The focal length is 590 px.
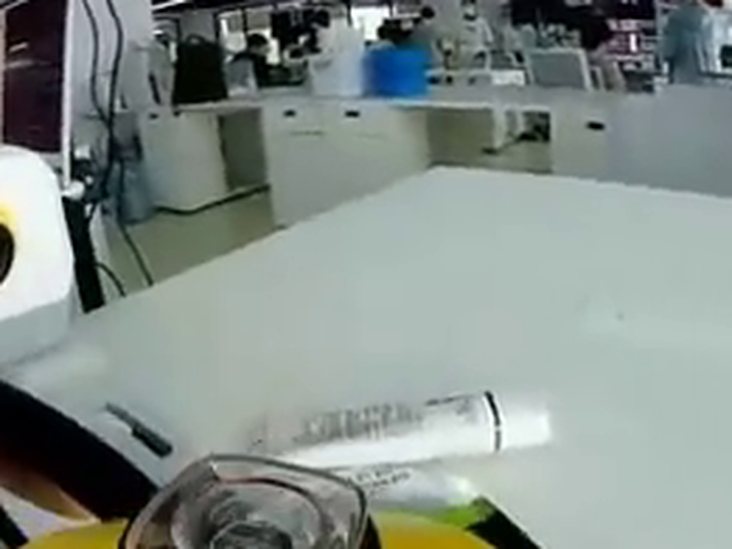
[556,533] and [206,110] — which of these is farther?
[206,110]

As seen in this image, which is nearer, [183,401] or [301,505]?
[301,505]

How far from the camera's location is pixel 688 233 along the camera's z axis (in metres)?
0.735

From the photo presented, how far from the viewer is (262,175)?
12.955 feet

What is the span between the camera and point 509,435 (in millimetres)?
352

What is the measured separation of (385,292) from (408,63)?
2.427m

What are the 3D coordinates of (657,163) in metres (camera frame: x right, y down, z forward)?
(0.606, -0.217, 1.094)

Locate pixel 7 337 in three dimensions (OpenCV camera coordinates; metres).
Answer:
(-0.096, 0.018, 0.137)

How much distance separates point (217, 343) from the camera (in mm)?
519

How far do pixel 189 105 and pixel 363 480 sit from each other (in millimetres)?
3397

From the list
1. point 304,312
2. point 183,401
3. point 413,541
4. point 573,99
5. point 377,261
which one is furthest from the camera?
point 573,99

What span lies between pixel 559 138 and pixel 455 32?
3.260m

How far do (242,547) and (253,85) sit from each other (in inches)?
170.26

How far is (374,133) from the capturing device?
2.725 m

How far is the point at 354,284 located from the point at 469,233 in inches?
8.63

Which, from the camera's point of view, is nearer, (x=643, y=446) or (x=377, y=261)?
(x=643, y=446)

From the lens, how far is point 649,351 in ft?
1.512

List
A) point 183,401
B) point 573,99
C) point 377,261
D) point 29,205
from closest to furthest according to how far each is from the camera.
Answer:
point 29,205, point 183,401, point 377,261, point 573,99

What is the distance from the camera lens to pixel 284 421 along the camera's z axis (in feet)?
1.318

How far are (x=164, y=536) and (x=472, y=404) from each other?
29.2 centimetres

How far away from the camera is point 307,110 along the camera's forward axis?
2.900 metres

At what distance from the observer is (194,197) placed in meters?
3.632

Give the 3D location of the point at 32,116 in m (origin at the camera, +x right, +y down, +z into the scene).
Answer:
(-0.367, -0.180, 0.568)
